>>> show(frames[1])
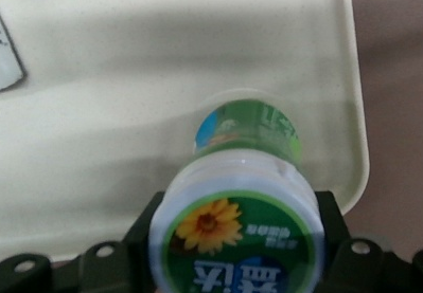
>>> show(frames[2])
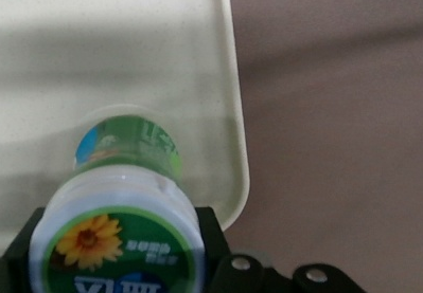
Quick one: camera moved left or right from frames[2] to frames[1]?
left

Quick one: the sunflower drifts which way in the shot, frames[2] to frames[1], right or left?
right

